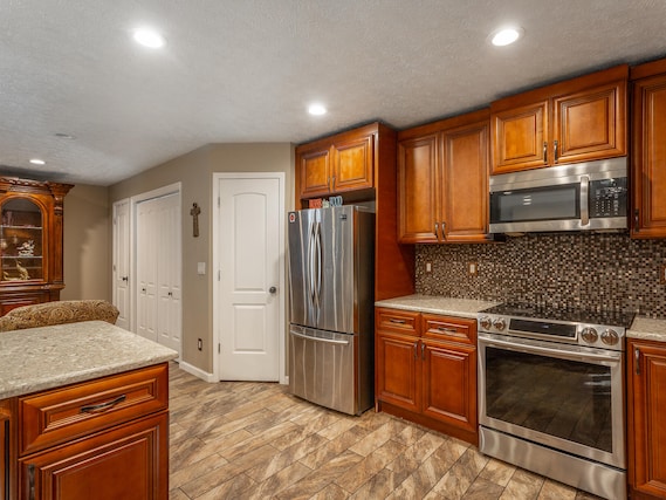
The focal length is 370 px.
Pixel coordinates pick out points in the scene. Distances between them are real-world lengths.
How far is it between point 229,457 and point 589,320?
2337mm

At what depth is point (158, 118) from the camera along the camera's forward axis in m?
3.08

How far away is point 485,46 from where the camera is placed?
194 centimetres

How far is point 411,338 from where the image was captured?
274cm

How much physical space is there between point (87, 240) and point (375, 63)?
5722 millimetres

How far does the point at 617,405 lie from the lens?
1889 millimetres

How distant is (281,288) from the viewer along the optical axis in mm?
3658

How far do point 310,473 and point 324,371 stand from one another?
0.92 m

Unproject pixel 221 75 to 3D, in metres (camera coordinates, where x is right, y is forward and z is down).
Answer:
(-0.68, 2.31, -1.08)

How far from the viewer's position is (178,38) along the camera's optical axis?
1.90 meters

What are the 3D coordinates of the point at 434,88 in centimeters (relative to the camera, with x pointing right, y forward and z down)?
(68, 244, -108)

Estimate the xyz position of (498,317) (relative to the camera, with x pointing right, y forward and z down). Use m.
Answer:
(1.05, 2.30, 0.43)

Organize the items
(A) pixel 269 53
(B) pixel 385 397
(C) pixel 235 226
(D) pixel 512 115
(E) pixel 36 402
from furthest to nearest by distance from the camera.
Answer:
(C) pixel 235 226
(B) pixel 385 397
(D) pixel 512 115
(A) pixel 269 53
(E) pixel 36 402

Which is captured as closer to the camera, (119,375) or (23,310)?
(119,375)

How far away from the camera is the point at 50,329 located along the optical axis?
2037 mm

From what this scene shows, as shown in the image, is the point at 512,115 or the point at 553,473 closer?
the point at 553,473

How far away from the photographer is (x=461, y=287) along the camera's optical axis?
10.2 feet

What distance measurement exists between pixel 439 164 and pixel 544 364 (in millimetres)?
1643

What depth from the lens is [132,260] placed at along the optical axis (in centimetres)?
527

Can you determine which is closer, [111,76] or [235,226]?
[111,76]

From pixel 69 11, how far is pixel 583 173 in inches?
109

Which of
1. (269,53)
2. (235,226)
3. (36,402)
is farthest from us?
(235,226)

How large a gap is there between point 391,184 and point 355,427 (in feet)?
6.45
